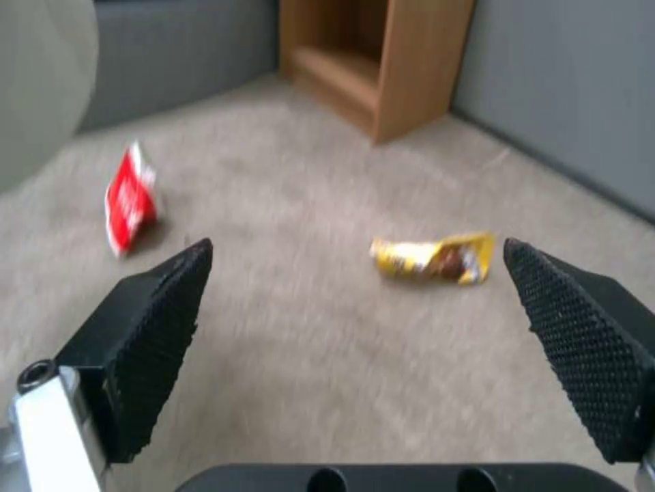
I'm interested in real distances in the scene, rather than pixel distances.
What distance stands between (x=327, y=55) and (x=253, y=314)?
727mm

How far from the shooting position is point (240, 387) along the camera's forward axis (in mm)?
392

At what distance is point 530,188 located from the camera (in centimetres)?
72.6

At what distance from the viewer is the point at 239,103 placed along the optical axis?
0.88 metres

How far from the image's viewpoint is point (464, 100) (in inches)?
36.44

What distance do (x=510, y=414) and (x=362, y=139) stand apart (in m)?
0.56

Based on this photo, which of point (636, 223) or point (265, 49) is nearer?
point (636, 223)

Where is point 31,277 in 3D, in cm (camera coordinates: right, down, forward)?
(-42.0, 3.3, 47.2)

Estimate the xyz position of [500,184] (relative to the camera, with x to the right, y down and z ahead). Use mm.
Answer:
(378, -100, 726)

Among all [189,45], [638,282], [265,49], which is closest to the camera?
[638,282]

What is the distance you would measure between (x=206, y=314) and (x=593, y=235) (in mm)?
698

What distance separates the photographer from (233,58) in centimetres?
90.1

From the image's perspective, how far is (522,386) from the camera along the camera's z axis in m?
0.41

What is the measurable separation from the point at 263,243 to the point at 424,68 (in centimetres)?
52.6

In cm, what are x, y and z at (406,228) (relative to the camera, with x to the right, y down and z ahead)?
(14.3, -2.4, 60.4)

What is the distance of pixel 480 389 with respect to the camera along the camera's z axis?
406mm

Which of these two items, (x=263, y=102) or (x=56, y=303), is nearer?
(x=56, y=303)

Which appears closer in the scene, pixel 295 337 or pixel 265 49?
pixel 295 337

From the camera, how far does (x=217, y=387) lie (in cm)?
39.0

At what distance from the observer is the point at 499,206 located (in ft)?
2.21

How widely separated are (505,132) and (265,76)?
68.8 cm

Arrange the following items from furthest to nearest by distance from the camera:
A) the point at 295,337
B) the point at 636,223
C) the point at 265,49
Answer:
the point at 265,49, the point at 636,223, the point at 295,337

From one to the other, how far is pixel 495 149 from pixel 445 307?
0.49 m
